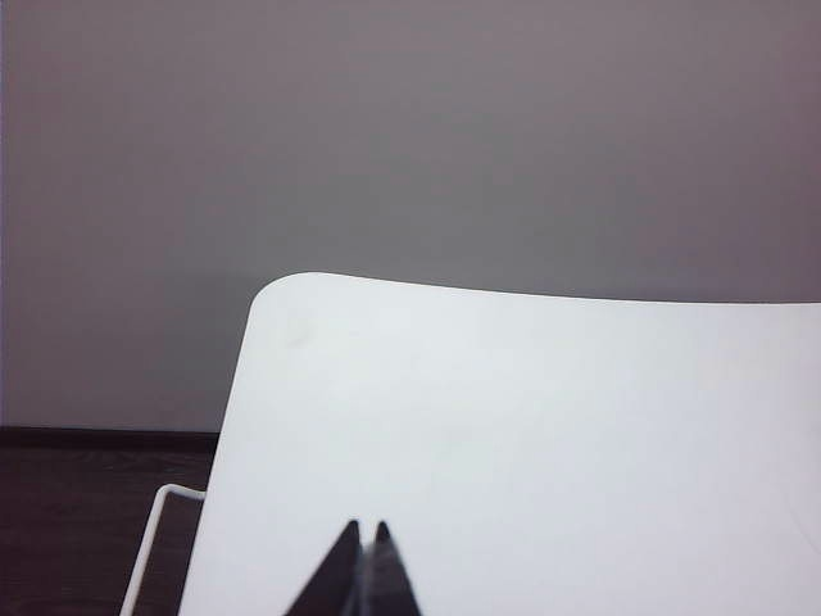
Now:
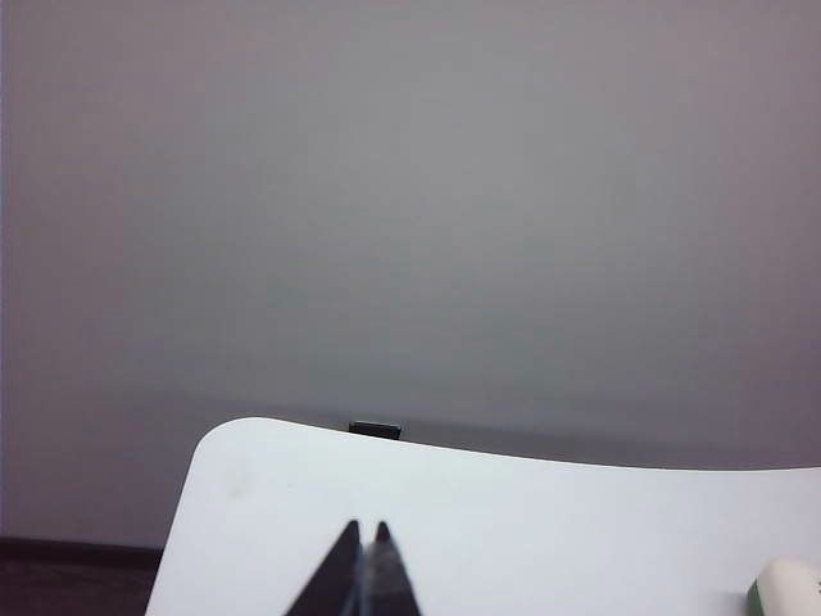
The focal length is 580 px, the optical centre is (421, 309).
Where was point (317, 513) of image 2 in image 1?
[383, 362]
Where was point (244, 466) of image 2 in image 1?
[302, 320]
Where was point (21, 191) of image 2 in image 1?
[44, 69]
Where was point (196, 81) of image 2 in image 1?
out of view
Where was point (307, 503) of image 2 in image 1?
[371, 352]
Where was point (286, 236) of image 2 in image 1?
[324, 92]
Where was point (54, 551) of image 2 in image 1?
[144, 439]
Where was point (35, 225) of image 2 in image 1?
[64, 105]
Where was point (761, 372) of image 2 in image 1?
out of view
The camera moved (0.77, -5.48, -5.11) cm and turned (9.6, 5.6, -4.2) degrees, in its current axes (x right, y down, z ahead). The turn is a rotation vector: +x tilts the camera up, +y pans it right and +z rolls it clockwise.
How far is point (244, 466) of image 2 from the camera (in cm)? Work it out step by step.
Match in image 1: (302, 320)
Lens distortion: small
With the camera's turn undone = (302, 320) rotated by (-9.6, -5.6, 4.2) degrees = (235, 409)
Parallax in y = 409 - 466 = -57 px
Pixels from centre = 409 - 309 = 100 px
Depth = (focal length * move down - pixels from centre * move ahead) / parallax = (580 * (-5.48) - 100 * (-5.11)) / (-57) = (-3178.4 - (-511)) / (-57) = -2667.4 / (-57) = 46.8 cm
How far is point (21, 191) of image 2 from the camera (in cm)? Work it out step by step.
Match in image 1: (44, 69)
Lens distortion: small
With the camera's turn undone = (44, 69) rotated by (-9.6, -5.6, 4.2) degrees = (-1, 136)
Parallax in y = 136 - 191 = -55 px
Pixels from centre = 136 - 309 = -173 px
Depth = (focal length * move down - pixels from centre * move ahead) / parallax = (580 * (-5.48) - (-173) * (-5.11)) / (-55) = (-3178.4 - 884.03) / (-55) = -4062.43 / (-55) = 73.9 cm
